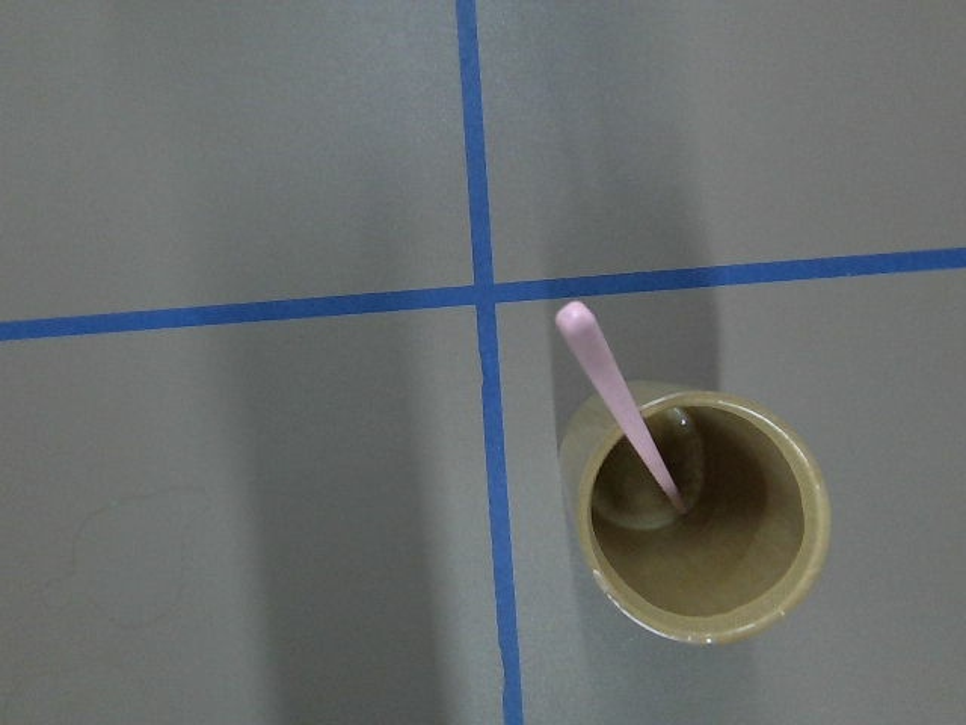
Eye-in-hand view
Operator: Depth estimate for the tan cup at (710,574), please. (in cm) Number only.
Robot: 26.7
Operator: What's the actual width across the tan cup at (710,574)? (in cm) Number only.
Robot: 7.9
